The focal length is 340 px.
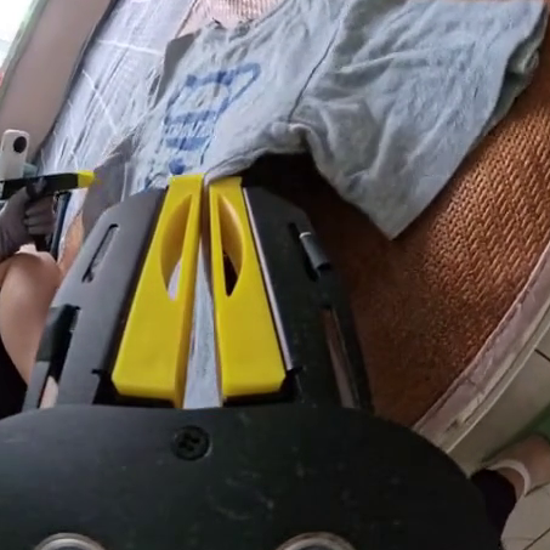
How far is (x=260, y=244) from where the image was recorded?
90 mm

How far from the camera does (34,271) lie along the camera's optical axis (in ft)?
1.70

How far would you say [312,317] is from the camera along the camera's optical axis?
78mm

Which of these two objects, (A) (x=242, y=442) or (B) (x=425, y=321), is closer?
(A) (x=242, y=442)

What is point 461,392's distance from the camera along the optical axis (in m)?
0.17

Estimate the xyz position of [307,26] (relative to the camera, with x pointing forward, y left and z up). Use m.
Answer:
(0.265, -0.040, 0.230)

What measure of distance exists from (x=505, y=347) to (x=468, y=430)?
49mm

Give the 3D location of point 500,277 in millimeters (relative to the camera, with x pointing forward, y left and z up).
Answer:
(158, -116, -7)

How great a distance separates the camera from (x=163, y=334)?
0.233 feet

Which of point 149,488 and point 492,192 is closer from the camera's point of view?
point 149,488

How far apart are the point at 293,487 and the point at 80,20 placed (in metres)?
2.44

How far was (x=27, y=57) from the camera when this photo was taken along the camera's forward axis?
4.719ft

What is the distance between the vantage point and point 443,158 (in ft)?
0.58

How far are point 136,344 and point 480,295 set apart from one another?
0.17 meters

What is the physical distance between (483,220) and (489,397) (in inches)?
3.69

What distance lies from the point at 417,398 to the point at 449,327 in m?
0.04

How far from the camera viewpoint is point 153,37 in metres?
0.66

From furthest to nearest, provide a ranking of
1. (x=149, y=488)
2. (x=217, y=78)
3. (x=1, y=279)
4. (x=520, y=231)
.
(x=1, y=279) > (x=217, y=78) > (x=520, y=231) > (x=149, y=488)

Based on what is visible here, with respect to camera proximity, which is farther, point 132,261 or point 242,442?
point 132,261

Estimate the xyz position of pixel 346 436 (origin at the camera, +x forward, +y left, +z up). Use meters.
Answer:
(0.056, -0.013, -0.028)

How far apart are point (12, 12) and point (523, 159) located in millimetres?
2844

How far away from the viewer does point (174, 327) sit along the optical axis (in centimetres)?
7.3

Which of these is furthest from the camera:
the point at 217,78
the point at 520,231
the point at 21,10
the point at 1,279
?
the point at 21,10
